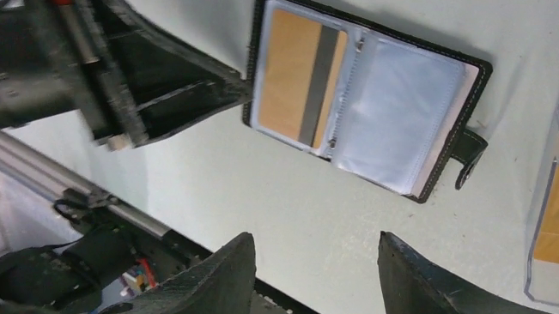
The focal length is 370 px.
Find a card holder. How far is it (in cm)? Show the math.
Location: (366, 93)
Endpoints: (249, 61), (486, 143)
Size in pixels = sqrt((486 - 249)^2 + (143 - 61)^2) = 251 px
Real size ≈ 17.1 cm
Depth = focal length * real size / size in pixels = 370 * 17.1 / 251 = 25.2 cm
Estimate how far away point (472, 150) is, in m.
0.235
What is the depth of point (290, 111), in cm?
27.2
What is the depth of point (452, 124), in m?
0.229
